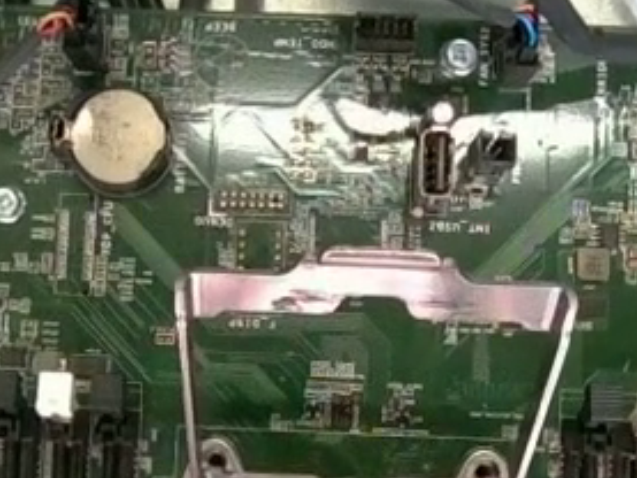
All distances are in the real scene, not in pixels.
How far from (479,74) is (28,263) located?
10.4 cm

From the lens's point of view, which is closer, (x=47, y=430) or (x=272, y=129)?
(x=47, y=430)

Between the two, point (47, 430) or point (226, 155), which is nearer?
point (47, 430)

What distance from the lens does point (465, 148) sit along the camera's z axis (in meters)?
0.20

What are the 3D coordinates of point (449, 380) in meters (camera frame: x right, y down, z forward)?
(0.027, 0.030, 0.189)

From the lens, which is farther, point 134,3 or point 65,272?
point 134,3

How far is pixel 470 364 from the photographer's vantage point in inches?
7.47

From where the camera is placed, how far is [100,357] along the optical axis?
0.19 meters

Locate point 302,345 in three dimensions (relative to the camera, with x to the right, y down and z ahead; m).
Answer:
(-0.003, 0.023, 0.189)

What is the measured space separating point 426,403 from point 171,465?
54mm

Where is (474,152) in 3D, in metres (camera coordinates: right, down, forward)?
(0.032, -0.017, 0.193)

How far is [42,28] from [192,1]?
4.5 cm

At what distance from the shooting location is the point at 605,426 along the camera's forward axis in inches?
6.96

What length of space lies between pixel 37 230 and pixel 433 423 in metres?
0.09

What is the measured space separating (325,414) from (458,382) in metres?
0.03

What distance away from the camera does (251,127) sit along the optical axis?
0.20 meters

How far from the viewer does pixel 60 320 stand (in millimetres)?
189

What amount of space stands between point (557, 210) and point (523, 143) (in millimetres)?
16

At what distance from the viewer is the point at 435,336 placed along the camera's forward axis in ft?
0.62

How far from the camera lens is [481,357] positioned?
0.19 meters

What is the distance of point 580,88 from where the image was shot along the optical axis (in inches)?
7.96
